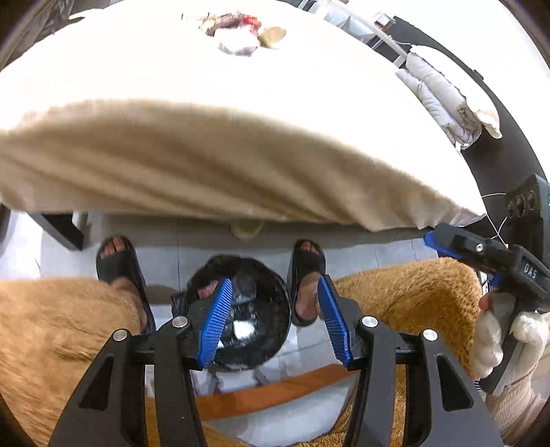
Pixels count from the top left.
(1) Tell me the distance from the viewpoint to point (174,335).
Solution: about 6.5 cm
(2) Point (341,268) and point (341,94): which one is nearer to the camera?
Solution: point (341,94)
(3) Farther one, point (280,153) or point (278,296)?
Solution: point (278,296)
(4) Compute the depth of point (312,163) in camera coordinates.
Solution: about 21.3 cm
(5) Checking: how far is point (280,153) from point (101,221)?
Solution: about 56.8 cm
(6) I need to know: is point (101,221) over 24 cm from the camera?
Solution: yes
